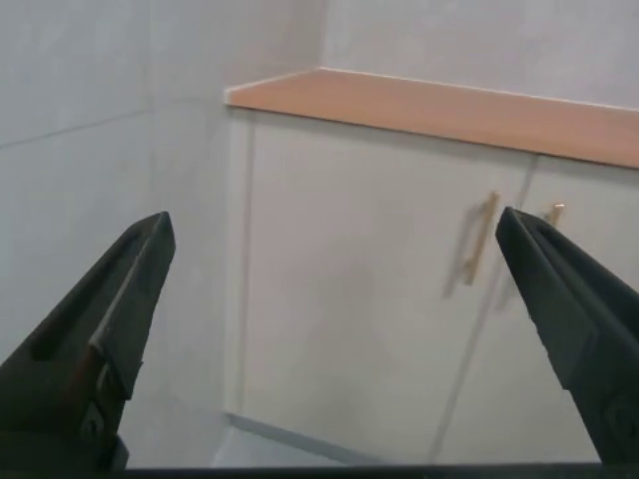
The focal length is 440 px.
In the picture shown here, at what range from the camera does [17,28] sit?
11.22 inches

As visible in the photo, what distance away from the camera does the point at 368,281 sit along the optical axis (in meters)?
0.678

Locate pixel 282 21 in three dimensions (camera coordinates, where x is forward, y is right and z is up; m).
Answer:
(0.644, -0.055, 0.323)

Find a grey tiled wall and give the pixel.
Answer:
(15, 147)

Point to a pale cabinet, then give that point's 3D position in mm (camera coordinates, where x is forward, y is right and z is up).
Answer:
(346,293), at (696, 43, -85)

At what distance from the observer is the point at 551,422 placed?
71.5cm

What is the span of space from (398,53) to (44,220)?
31.44 inches

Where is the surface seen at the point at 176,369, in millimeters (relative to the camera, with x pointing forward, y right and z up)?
(628, -210, -190)

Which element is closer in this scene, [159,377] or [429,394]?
[159,377]

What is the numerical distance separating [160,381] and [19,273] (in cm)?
30.5

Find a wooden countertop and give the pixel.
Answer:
(482, 113)

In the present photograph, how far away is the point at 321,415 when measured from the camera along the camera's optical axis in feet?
2.676

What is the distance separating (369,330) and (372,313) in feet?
0.111

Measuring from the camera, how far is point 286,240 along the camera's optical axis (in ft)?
2.248

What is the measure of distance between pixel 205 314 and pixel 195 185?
233mm

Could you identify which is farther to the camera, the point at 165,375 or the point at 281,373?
the point at 281,373

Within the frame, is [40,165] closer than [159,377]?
Yes

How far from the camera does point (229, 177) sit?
0.645m

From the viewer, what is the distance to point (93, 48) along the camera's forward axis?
34.1cm

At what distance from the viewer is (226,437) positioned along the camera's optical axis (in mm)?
935
